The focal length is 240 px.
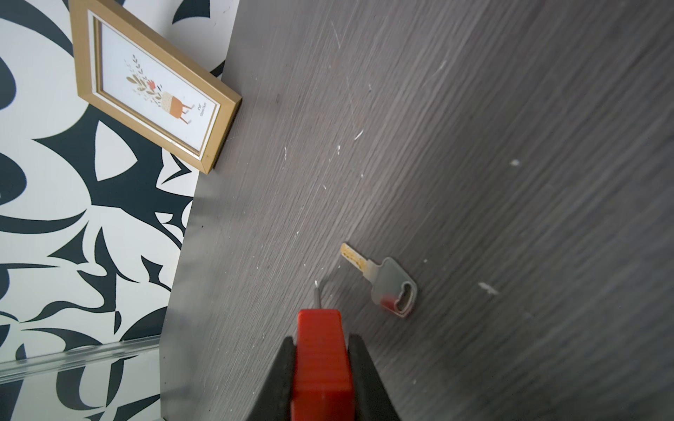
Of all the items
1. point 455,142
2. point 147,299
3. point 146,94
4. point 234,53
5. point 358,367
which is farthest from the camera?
point 147,299

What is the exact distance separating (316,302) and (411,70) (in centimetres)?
14.0

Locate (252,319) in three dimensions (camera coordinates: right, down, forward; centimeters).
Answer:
(-6.9, 10.0, 23.7)

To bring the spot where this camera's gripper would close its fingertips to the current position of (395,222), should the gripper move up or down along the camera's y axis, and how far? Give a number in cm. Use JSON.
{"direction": "up", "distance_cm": 4.6}

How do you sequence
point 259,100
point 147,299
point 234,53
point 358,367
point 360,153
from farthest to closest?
point 147,299 → point 234,53 → point 259,100 → point 360,153 → point 358,367

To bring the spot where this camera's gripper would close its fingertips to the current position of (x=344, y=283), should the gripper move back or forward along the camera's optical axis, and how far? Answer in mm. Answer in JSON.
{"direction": "forward", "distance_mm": 48}

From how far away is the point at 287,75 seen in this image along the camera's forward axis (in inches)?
8.84

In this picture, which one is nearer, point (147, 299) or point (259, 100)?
point (259, 100)

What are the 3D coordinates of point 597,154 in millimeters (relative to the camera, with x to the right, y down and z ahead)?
(80, -16, 68)

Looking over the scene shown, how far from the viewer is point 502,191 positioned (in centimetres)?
8.5

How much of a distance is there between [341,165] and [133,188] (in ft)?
1.801

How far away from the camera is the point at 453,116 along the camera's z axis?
0.101m

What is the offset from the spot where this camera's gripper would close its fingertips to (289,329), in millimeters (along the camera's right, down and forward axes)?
(-24, 34, 90)

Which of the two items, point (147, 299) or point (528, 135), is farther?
point (147, 299)

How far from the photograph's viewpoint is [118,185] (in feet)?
1.619

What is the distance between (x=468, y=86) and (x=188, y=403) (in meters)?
0.557

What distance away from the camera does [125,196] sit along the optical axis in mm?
511

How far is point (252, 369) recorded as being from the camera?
0.753ft

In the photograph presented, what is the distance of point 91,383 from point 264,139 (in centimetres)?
87.8

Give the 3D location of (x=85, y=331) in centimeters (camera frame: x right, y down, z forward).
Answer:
(-66.1, 30.9, 65.8)

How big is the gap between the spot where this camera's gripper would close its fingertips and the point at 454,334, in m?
0.054

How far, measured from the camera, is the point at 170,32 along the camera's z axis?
1.295 feet

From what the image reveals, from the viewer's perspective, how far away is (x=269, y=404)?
6.1 cm

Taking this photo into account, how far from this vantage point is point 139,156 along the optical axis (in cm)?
48.0

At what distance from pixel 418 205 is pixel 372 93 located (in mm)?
71

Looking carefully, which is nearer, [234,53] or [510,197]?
[510,197]

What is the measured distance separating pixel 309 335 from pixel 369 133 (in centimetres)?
10.5
